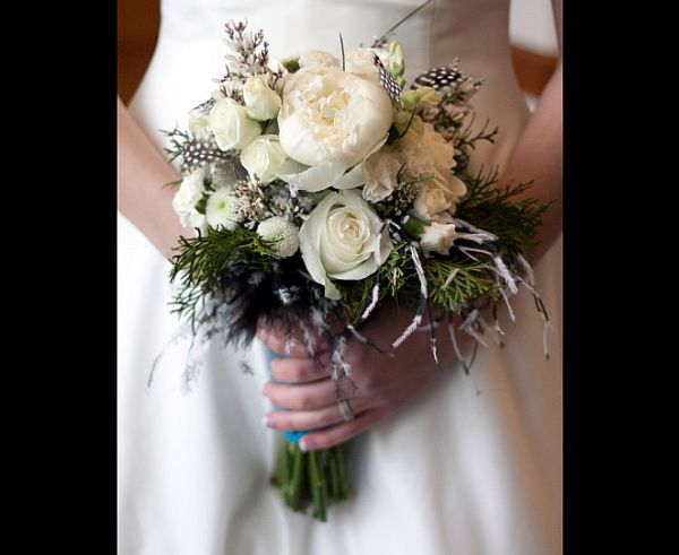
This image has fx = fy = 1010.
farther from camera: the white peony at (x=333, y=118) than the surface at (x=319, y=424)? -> no
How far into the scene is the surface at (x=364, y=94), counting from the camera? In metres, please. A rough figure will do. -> 0.85 metres
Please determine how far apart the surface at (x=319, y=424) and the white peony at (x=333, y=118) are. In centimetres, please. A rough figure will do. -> 33 centimetres
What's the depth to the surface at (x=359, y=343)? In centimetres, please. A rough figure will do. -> 99 centimetres
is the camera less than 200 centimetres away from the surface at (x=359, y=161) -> yes
